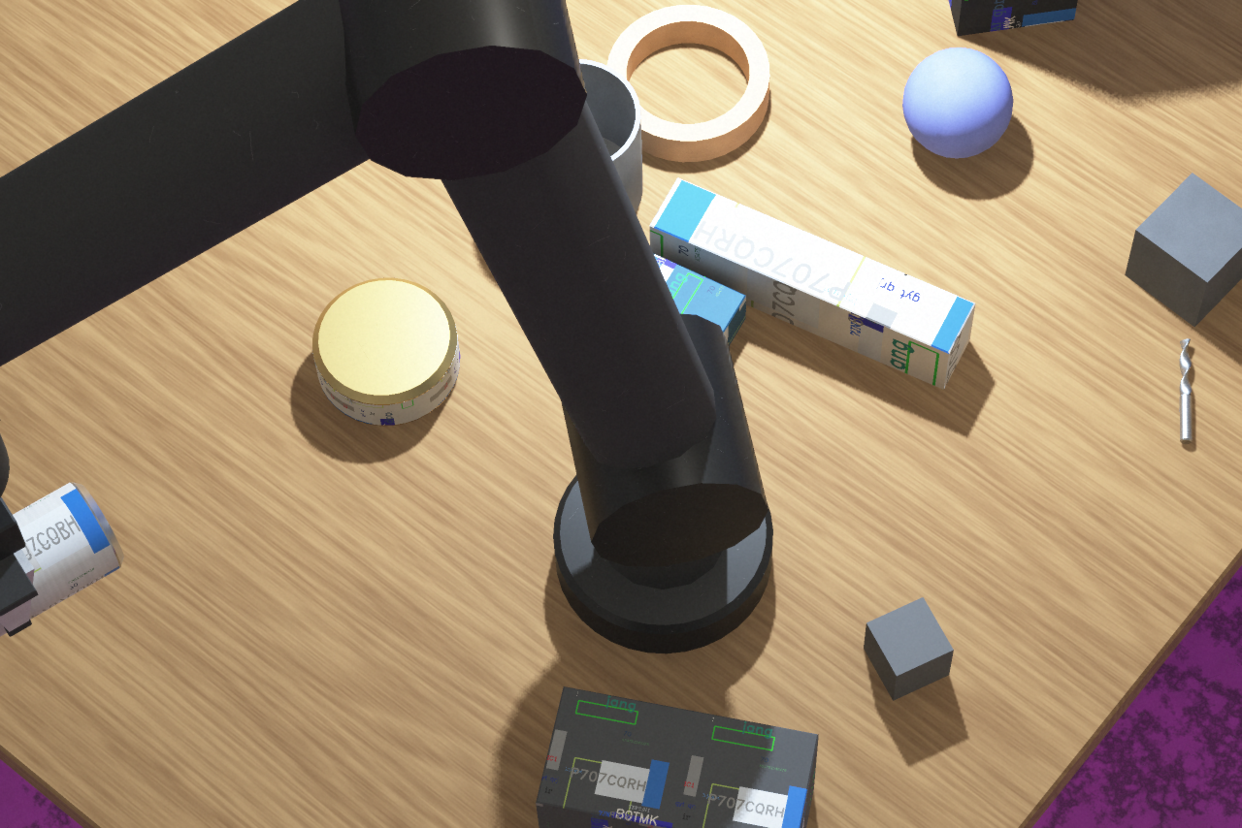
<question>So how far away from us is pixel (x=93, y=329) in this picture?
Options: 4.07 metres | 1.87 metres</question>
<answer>1.87 metres</answer>
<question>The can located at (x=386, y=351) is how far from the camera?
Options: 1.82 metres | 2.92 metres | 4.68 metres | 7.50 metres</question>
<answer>1.82 metres</answer>
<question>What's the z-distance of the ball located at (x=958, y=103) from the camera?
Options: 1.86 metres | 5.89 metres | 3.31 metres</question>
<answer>1.86 metres</answer>
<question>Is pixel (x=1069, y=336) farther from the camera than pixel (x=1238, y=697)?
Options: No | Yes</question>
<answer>No</answer>
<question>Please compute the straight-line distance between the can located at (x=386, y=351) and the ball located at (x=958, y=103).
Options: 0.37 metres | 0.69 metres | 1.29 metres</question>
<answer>0.37 metres</answer>
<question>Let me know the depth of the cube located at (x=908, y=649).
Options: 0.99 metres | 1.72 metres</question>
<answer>1.72 metres</answer>
